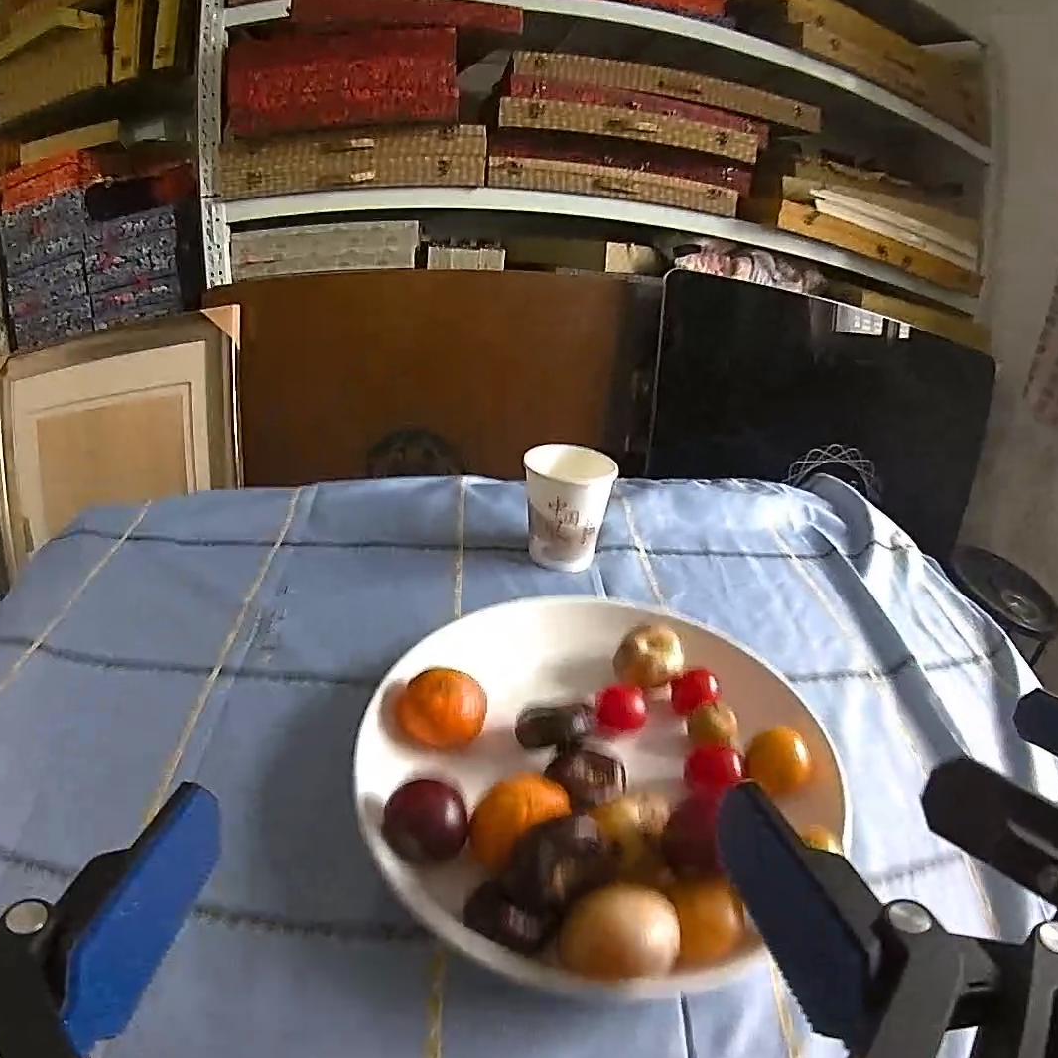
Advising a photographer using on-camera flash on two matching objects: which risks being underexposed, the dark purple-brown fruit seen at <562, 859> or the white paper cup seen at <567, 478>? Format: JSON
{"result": "the white paper cup"}
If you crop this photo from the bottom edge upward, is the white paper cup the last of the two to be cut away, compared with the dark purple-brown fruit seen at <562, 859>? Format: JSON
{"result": "yes"}
